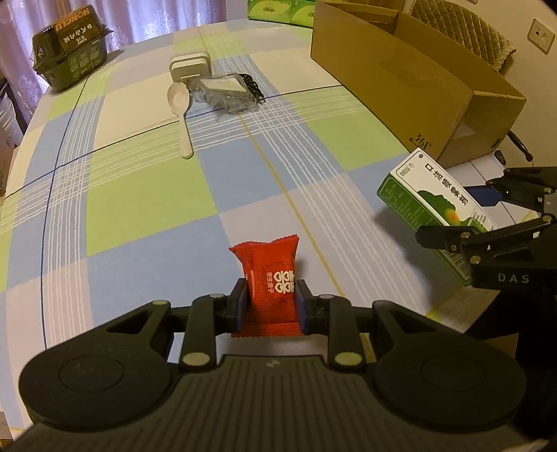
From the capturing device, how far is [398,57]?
24.5 centimetres

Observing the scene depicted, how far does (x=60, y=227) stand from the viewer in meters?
0.226

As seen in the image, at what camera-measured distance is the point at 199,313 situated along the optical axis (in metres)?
0.086

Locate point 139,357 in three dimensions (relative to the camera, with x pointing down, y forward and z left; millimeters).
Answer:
(36, 56, 37)

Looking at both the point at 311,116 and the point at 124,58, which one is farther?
the point at 124,58

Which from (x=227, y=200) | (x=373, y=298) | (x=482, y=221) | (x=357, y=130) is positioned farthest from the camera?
(x=357, y=130)

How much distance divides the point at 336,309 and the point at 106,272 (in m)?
0.219

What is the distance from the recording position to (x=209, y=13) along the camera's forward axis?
107.8 cm

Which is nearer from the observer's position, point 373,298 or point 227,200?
point 373,298

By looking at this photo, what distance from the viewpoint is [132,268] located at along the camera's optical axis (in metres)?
0.211

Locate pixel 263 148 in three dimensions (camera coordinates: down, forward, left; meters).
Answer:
(-0.088, 0.295, 0.016)

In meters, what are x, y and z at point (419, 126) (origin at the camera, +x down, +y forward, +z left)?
(-0.120, 0.269, -0.176)

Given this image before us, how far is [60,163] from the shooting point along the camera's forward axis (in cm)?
27.6

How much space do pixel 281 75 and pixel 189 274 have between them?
1.177 ft

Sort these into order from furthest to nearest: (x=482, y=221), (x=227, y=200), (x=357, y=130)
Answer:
(x=357, y=130) > (x=227, y=200) > (x=482, y=221)

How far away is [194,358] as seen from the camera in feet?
0.199

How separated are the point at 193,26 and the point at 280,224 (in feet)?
4.999

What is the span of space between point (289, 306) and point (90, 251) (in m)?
0.215

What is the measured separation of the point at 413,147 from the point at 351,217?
0.482ft

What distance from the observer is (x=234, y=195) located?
0.258 meters

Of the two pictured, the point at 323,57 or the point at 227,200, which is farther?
the point at 323,57

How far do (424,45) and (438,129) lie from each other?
0.301m

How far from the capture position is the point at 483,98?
18.5 cm
